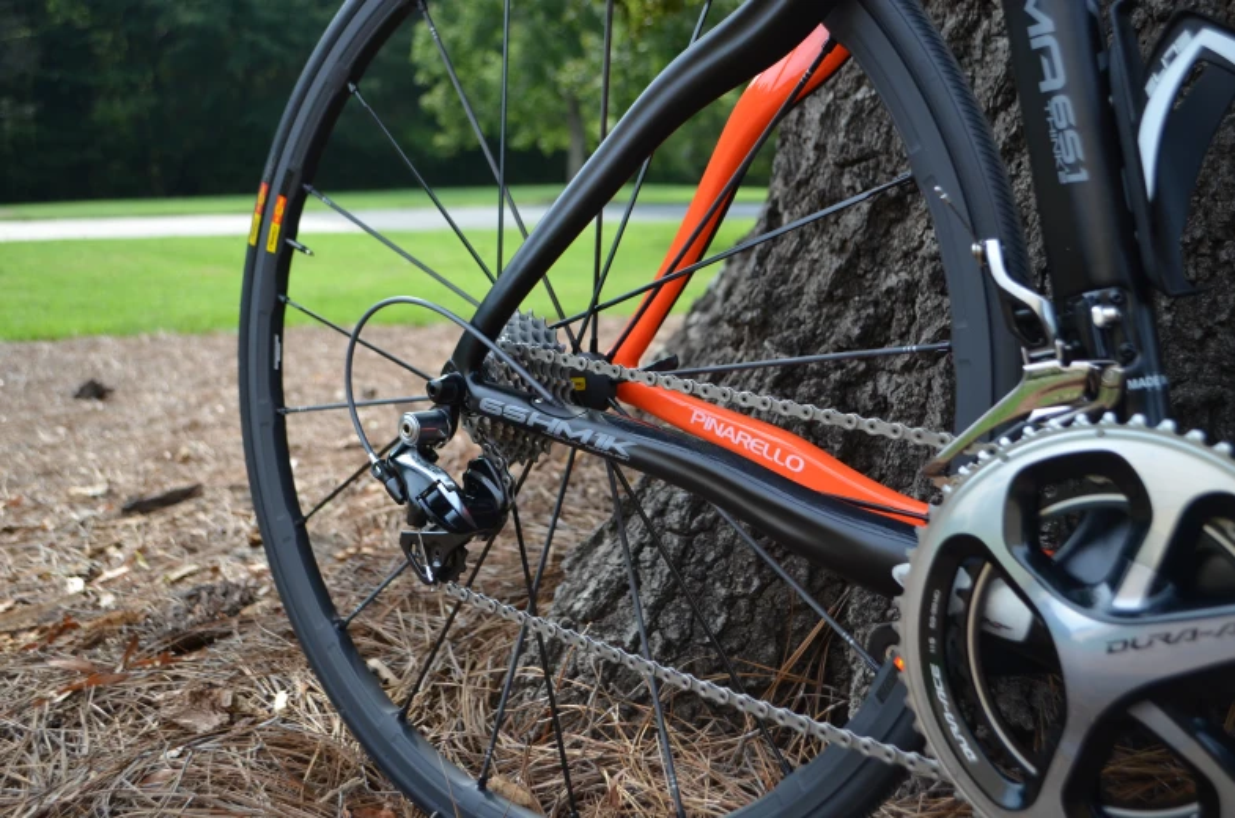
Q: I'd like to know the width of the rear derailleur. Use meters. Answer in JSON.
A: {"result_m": 0.068}
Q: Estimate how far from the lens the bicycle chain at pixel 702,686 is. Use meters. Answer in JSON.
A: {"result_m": 0.891}
